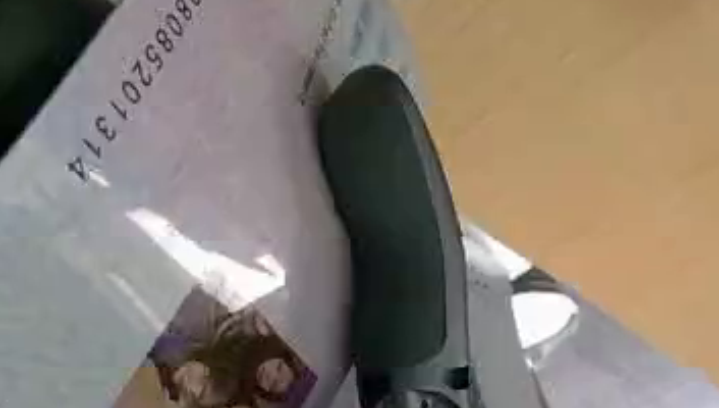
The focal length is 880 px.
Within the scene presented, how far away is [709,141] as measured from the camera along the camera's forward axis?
33.2cm

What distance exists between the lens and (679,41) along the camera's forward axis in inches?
11.29

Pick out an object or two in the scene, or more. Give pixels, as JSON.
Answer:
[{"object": "card", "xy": [145, 253]}]

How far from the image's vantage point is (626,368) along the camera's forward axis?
224.1cm

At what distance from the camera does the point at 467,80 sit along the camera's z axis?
274 mm

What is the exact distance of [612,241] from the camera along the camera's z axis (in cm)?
36.2

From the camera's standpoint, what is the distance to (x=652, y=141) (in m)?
0.322

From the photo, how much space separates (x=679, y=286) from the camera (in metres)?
0.406

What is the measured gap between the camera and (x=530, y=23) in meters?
0.264
